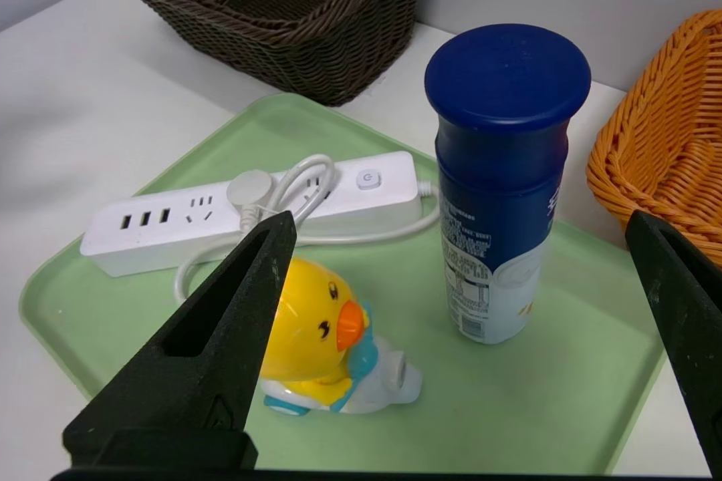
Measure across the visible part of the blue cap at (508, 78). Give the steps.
Physical span ≈ 4.8 cm
Edges: (424, 78), (590, 78)
Span in pixels = 590 - 424 = 166 px
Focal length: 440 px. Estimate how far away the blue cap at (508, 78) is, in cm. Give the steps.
Depth = focal length · physical span / span in pixels = 440 · 4.8 / 166 = 12.7 cm
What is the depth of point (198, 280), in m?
0.31
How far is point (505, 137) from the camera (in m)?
0.12
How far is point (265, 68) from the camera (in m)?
0.39
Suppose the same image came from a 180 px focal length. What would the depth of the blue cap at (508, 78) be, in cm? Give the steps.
Depth = focal length · physical span / span in pixels = 180 · 4.8 / 166 = 5.2 cm
